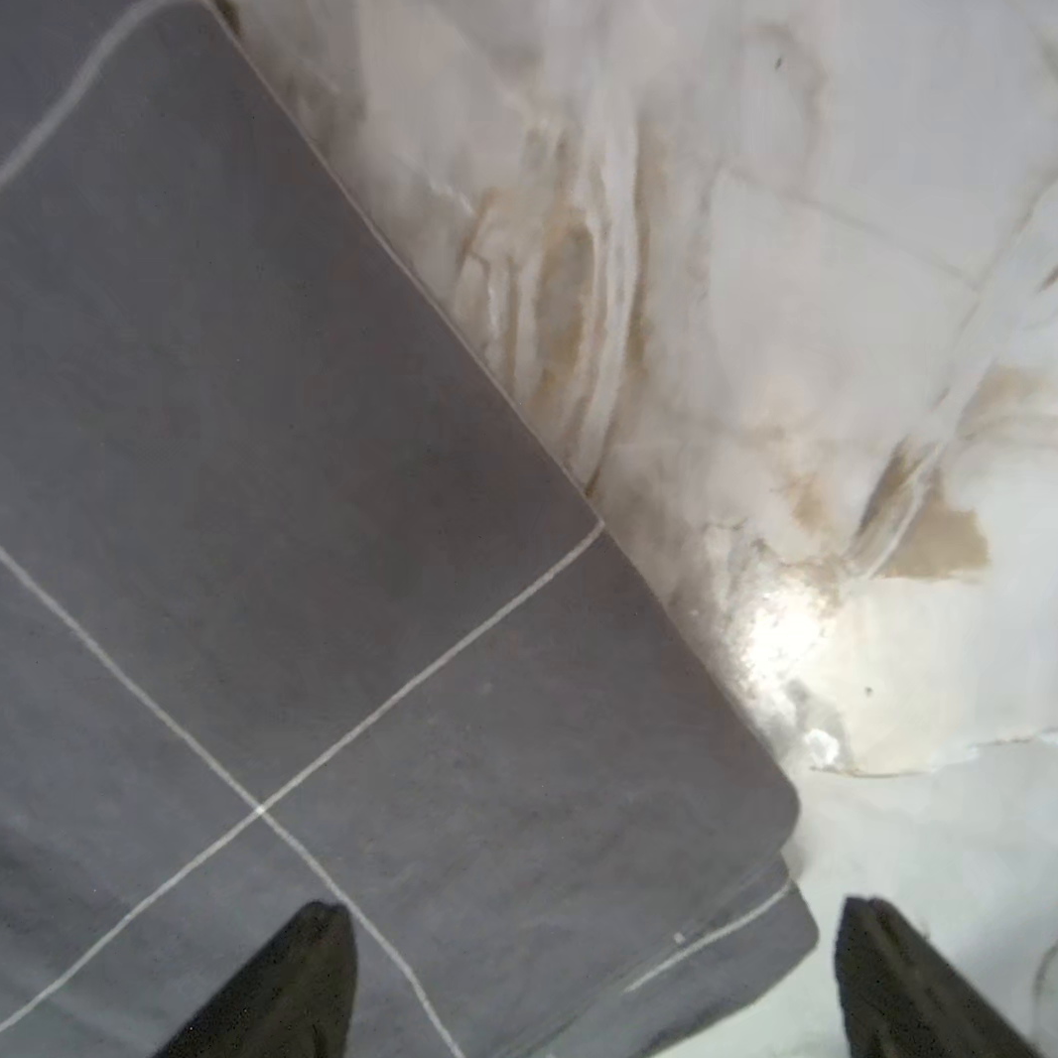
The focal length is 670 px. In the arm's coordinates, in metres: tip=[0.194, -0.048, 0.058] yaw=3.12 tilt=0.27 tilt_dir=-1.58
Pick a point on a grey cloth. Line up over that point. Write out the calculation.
Grey cloth: at (160, 625)
Going straight down, the gripper lands at: (605, 801)
Error right in the image: about -0.081 m
Error up in the image: about 0.033 m
Image right, in the arm's axes = (cos(yaw), sin(yaw)) = (cos(3.12), sin(3.12)) = (-1.000, 0.022)
Image up, in the arm's axes = (-sin(yaw), cos(yaw)) = (-0.022, -1.000)
Move = error right * image right + error up * image up = -0.081 * (-1.000, 0.022) + 0.033 * (-0.022, -1.000) = (0.080, -0.035) m
New position = tip + move = (0.194, -0.048) + (0.080, -0.035) = (0.274, -0.083) m
Length of the move = sqrt(0.080^2 + (-0.035)^2) = 0.087 m
Already lined up (within 0.02 m)? 0.087 >= 0.02, so no
